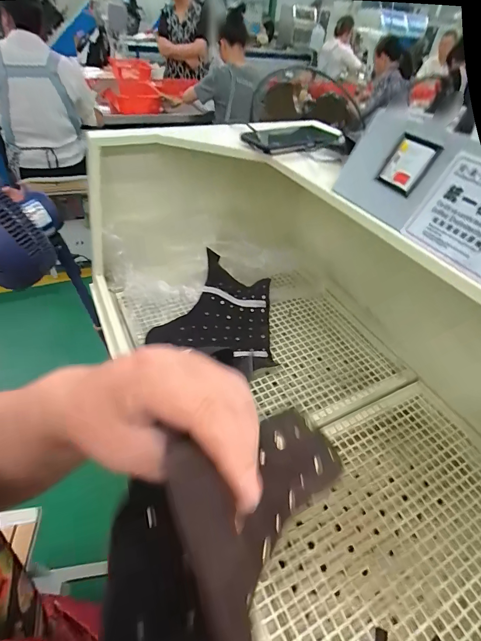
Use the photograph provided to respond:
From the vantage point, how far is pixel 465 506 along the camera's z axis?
1.454ft

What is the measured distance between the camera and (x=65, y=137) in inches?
57.67

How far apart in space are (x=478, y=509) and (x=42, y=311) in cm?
189.9

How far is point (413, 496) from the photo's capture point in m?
0.445

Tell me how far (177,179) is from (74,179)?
1.109 metres

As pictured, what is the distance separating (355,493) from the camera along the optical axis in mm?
442

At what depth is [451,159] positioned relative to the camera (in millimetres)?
327

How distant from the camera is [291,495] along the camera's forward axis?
0.224m

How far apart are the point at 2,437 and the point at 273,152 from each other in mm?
512

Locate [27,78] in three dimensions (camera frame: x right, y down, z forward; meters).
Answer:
(-0.739, -0.839, 1.148)

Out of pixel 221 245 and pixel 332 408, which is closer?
pixel 332 408

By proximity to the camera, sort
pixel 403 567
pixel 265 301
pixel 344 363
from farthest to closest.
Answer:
pixel 265 301 > pixel 344 363 > pixel 403 567

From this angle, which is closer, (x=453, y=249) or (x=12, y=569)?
(x=12, y=569)

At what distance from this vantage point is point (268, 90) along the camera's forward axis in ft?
4.267

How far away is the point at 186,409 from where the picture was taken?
0.139m

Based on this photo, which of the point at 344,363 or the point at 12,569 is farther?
the point at 344,363

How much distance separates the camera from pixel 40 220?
77.2 cm

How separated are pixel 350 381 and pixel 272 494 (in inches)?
16.18

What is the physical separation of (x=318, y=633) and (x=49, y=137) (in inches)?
70.48

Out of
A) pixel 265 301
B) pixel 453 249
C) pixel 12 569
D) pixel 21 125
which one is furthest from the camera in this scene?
pixel 21 125

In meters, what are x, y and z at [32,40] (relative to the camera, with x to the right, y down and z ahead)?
(-0.681, -0.915, 1.081)

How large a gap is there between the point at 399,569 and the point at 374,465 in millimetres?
123

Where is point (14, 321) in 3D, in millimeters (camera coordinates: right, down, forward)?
(-1181, 3, 1724)
